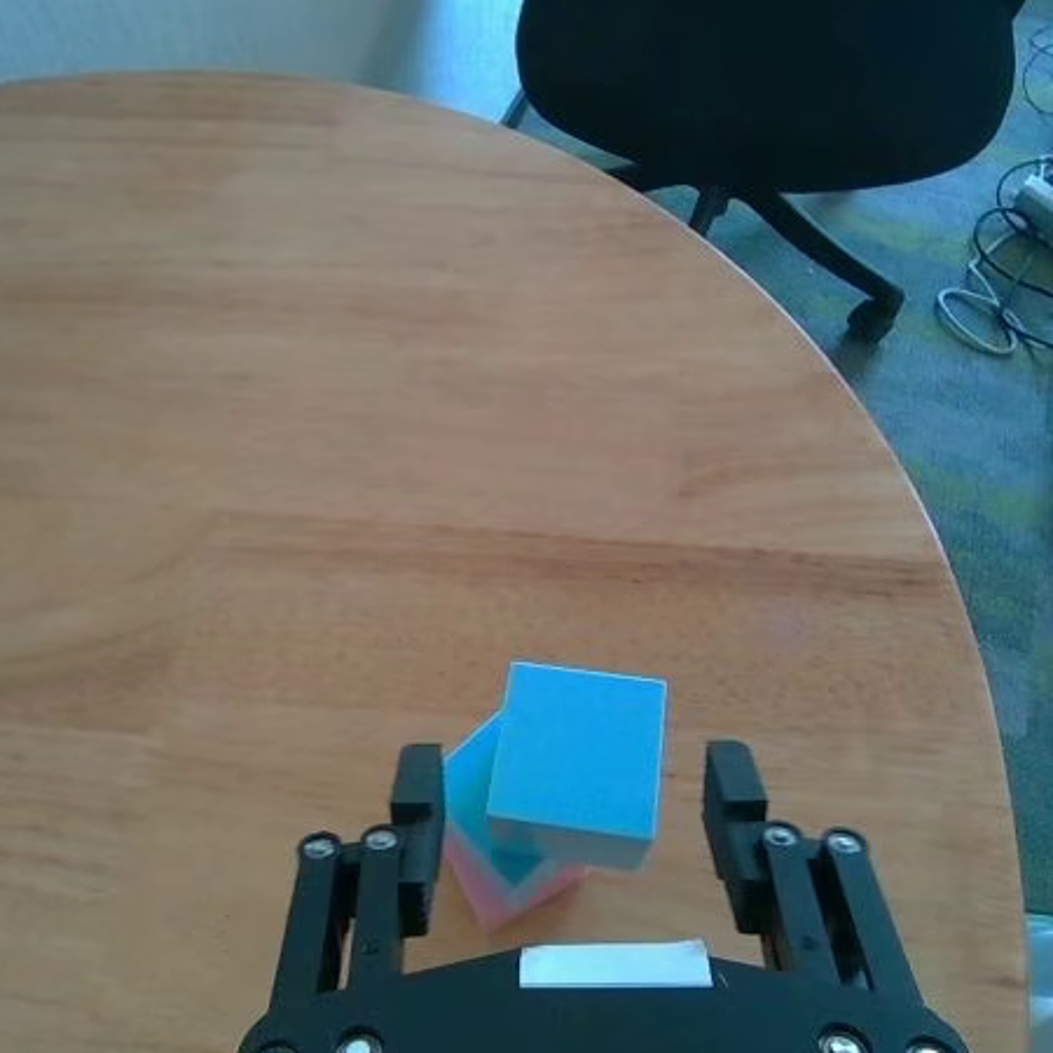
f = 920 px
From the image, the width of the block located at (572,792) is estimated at 2.9 cm.
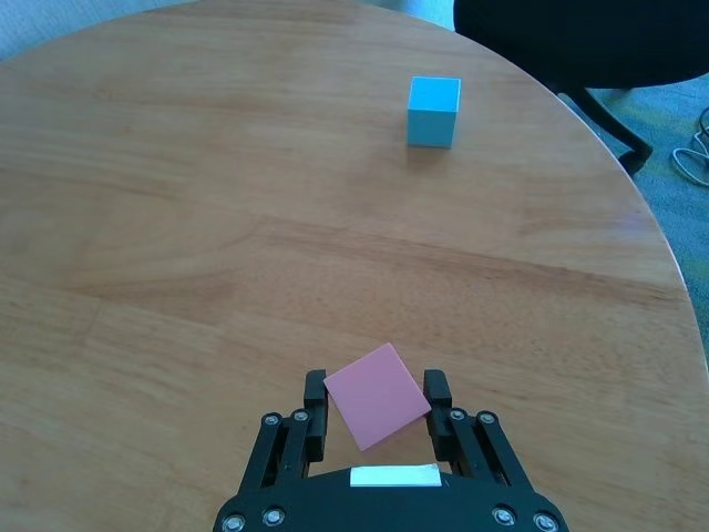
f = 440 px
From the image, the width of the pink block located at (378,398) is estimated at 3.0 cm.
